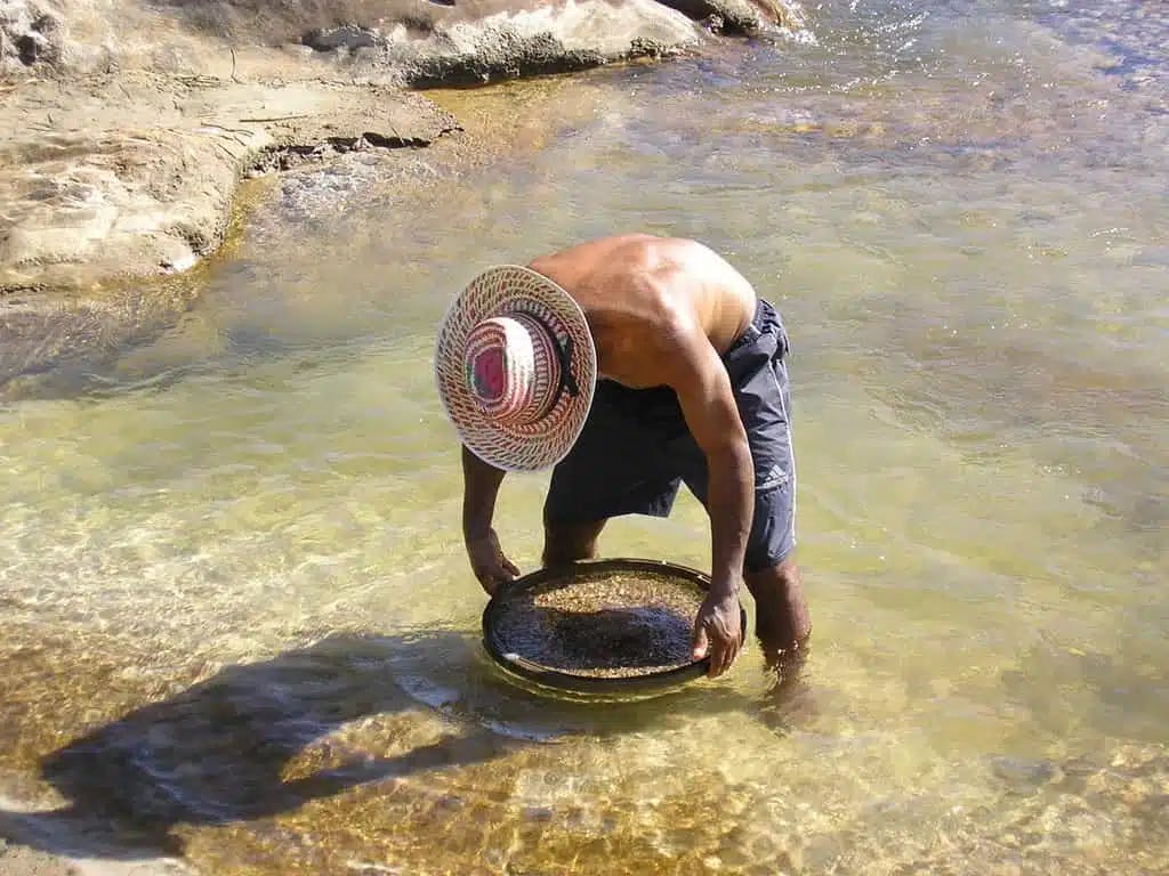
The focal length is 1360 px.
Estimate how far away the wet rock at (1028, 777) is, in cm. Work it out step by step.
Endpoints: (992, 771), (1057, 771)
Physical size ≈ 15.0 cm
Size in the image = 1057 − 992 = 65 px
Depth = focal length × physical size / size in the image = 1360 × 15.0 / 65 = 313.8 cm
